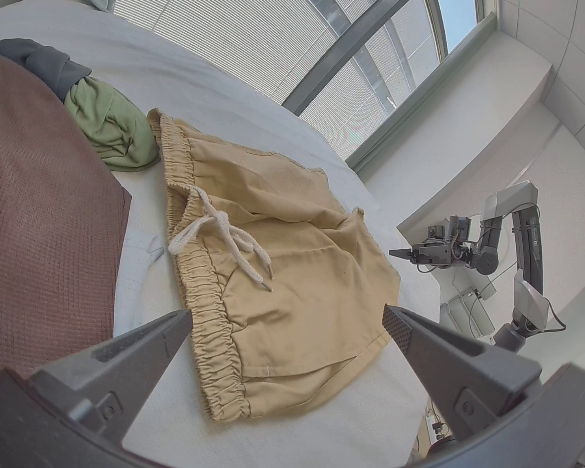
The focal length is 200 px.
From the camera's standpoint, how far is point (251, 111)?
59.6 centimetres

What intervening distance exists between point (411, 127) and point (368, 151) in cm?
52.0

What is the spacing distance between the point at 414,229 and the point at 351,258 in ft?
8.010

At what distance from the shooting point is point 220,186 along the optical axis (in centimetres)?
20.2

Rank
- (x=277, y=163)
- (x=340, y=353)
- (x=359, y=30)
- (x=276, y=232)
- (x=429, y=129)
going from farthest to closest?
(x=429, y=129)
(x=359, y=30)
(x=277, y=163)
(x=276, y=232)
(x=340, y=353)

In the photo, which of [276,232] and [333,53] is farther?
[333,53]

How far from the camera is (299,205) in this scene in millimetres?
279

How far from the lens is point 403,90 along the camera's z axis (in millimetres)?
1567

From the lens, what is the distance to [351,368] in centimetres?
20.4

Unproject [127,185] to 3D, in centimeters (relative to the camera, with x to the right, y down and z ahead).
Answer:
(-16.0, -4.3, 15.8)

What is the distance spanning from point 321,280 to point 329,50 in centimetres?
156.7

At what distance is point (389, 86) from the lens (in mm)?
1469

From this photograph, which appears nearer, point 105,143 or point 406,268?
point 105,143

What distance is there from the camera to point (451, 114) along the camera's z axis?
1.449m

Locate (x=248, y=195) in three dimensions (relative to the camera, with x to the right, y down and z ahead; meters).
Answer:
(-0.047, -0.041, 0.213)

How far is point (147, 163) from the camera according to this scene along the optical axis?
0.579 feet

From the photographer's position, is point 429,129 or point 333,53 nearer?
point 333,53

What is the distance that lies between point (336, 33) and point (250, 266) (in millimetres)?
1628

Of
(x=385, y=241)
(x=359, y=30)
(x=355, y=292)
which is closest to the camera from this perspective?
(x=355, y=292)

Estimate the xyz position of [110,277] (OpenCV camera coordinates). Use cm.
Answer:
(-11.2, 3.0, 9.9)

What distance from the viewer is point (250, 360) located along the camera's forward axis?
13.5 centimetres

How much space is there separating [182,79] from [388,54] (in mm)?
1700

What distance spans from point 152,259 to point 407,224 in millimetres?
2404
